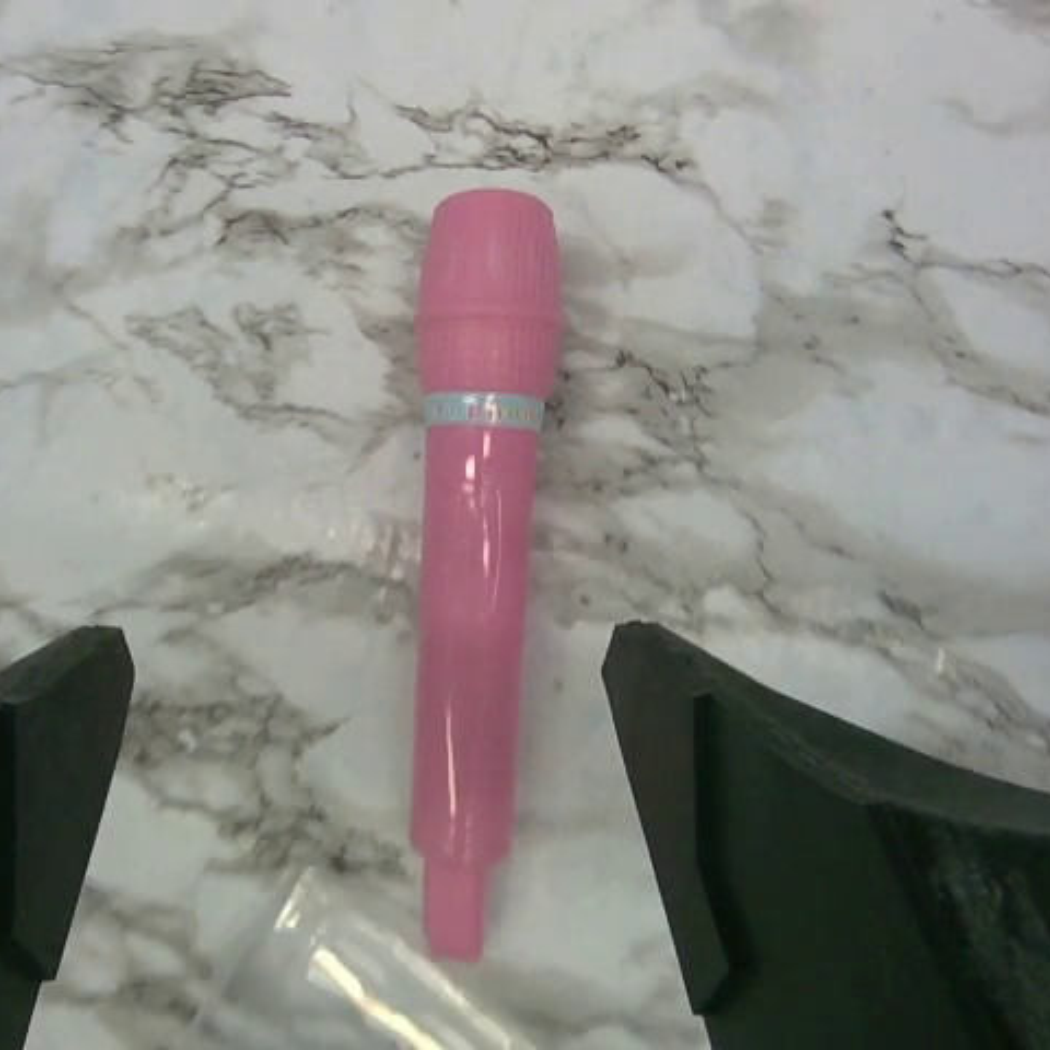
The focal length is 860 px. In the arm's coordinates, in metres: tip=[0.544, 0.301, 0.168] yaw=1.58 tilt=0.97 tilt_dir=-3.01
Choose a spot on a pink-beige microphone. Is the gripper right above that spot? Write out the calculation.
Pink-beige microphone: pixel (491, 274)
Spot straight below the gripper: (450, 627)
Offset right in the image ≈ 0.016 m
Offset up in the image ≈ 0.101 m
Image right, in the arm's axes = (cos(yaw), sin(yaw)) = (cos(1.58), sin(1.58)) = (-0.009, 1.000)
Image up, in the arm's axes = (-sin(yaw), cos(yaw)) = (-1.000, -0.009)
Move = offset right × image right + offset up × image up = 0.016 × (-0.009, 1.000) + 0.101 × (-1.000, -0.009) = (-0.101, 0.015) m
New position = tip + move = (0.544, 0.301) + (-0.101, 0.015) = (0.443, 0.316) m
Length of the move = √((-0.101)² + 0.015²) = 0.102 m
Lined up (within 0.02 m)? 0.102 ≥ 0.02, so no
